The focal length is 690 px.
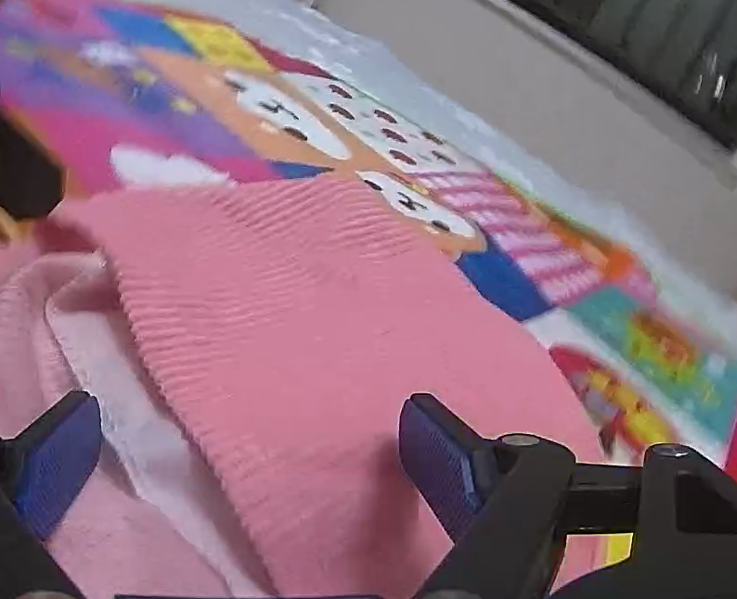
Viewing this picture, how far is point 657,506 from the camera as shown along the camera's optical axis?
7.9 centimetres

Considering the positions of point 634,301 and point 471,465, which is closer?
point 471,465

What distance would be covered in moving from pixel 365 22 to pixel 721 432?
1.904 m

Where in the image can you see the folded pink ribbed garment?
(288,301)

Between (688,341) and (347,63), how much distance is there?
682mm

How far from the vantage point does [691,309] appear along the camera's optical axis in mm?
722

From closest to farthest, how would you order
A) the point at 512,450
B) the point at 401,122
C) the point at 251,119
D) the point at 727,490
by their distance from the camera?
the point at 727,490 → the point at 512,450 → the point at 251,119 → the point at 401,122

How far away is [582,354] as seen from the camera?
0.489 meters

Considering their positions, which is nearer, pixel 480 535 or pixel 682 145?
pixel 480 535

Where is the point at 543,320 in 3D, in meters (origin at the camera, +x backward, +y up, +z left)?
(-0.510, -0.017, -0.132)

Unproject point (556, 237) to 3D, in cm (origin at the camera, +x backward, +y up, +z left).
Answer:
(-72.6, 6.3, -20.4)

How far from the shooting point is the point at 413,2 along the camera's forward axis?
2.037 metres

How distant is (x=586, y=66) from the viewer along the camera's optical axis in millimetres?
1944

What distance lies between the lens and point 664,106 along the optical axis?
6.232 ft

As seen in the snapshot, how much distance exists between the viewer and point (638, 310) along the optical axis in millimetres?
652

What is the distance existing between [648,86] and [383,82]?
4.169 ft

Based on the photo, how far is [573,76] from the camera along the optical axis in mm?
1960

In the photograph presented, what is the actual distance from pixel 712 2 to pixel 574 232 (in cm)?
158.7
